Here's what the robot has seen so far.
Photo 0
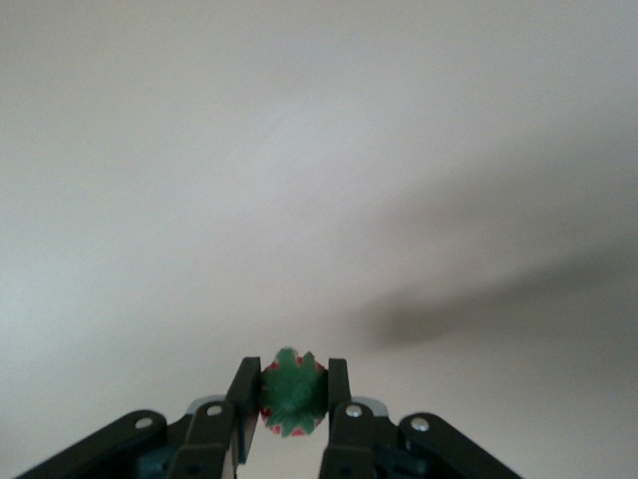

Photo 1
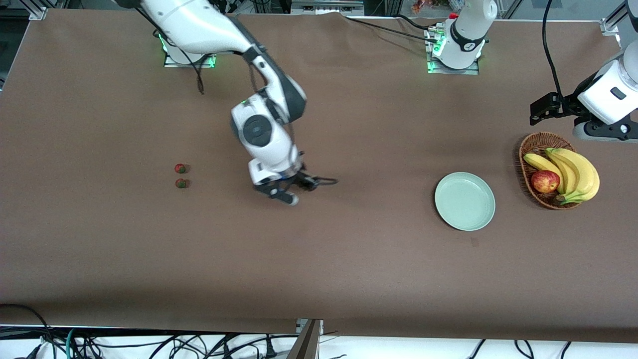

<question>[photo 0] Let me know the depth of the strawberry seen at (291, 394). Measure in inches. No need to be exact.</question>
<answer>It's 6 inches away.</answer>
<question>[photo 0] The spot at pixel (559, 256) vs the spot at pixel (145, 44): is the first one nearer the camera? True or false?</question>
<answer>True</answer>
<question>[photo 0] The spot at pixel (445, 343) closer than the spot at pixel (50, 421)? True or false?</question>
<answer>True</answer>
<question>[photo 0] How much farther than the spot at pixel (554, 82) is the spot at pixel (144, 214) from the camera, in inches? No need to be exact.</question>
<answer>It's 3 inches deeper.</answer>
